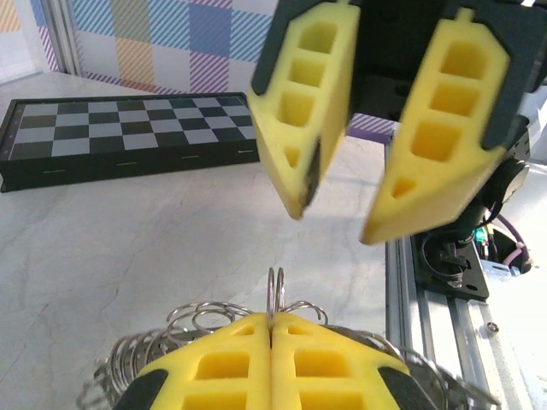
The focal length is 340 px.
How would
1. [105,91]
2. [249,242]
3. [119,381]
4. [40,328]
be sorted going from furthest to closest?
[105,91], [249,242], [40,328], [119,381]

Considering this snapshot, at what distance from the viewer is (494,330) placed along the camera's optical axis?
0.992 feet

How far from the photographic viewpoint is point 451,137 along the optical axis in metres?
0.086

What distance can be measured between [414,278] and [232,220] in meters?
0.207

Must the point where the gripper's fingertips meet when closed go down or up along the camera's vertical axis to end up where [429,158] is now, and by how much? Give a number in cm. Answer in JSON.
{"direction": "up", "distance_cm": 4.8}

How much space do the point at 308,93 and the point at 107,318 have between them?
0.259 m

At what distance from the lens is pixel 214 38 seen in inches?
26.18

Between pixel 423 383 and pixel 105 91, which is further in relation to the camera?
pixel 105 91

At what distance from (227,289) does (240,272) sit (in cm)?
2.4

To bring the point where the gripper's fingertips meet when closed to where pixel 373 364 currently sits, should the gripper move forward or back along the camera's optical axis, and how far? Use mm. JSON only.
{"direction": "back", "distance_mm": 28}

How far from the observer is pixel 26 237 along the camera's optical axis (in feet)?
1.087

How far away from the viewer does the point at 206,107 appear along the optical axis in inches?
21.40

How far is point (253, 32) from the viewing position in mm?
639

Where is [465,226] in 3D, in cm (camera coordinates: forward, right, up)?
(35.9, 21.2, -2.2)

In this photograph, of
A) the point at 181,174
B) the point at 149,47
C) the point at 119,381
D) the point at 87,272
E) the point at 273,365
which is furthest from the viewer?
the point at 149,47

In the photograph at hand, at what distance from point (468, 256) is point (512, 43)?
347 millimetres

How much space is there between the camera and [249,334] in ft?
0.260

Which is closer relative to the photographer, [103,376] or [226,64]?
[103,376]

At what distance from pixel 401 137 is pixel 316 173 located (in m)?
0.028

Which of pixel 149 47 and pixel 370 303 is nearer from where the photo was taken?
pixel 370 303

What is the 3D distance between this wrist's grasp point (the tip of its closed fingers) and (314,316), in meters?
0.218

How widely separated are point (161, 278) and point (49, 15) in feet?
2.299

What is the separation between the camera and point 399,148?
3.44 inches

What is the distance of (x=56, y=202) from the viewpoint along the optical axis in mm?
378

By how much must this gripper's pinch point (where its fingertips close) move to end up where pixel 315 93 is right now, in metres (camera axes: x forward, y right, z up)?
(0.004, 0.013, 0.068)

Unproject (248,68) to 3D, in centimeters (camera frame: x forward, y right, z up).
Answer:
(68.0, -4.1, 27.9)

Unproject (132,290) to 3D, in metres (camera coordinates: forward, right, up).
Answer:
(0.297, -0.121, -0.075)
